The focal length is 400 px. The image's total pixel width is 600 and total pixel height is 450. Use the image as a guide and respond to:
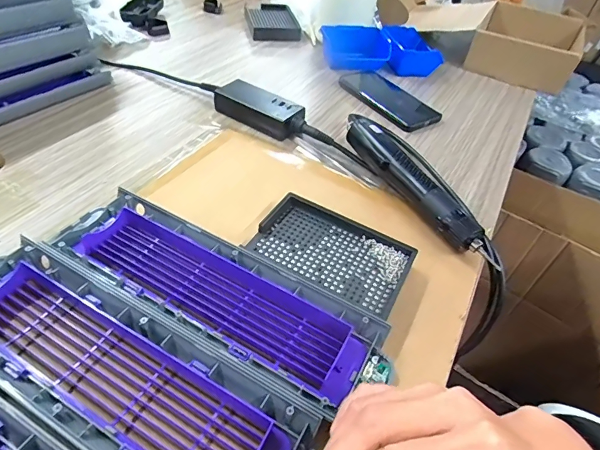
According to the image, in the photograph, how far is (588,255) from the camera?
2.571ft

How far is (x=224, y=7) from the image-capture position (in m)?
0.90

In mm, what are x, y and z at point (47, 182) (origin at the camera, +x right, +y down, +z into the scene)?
(-262, -45, 419)

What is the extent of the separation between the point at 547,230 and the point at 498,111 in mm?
296

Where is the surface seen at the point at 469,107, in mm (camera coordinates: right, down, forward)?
(278, -193, 662)

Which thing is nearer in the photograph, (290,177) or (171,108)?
(290,177)

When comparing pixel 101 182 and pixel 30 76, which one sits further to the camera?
pixel 30 76

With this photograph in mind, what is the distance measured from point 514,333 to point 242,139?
83.3 cm

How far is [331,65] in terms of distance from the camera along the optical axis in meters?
0.71

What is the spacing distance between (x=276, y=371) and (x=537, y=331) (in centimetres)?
88.2

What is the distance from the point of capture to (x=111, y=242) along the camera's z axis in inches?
13.57

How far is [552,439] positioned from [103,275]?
12.47 inches

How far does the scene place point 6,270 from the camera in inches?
12.48

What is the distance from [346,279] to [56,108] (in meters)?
0.46

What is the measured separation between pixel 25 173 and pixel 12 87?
146 millimetres

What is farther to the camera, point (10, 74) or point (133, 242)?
point (10, 74)

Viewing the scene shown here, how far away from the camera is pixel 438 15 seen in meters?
0.96

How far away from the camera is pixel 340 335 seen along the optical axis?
1.014ft

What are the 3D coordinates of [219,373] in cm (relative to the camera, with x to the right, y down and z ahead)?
(-5.4, 9.9, 27.0)

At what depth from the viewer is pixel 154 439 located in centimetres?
24.6

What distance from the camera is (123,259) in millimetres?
333

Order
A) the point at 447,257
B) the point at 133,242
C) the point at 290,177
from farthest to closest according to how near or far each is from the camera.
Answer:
the point at 290,177 > the point at 447,257 > the point at 133,242

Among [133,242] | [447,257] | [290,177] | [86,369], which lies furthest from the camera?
[290,177]
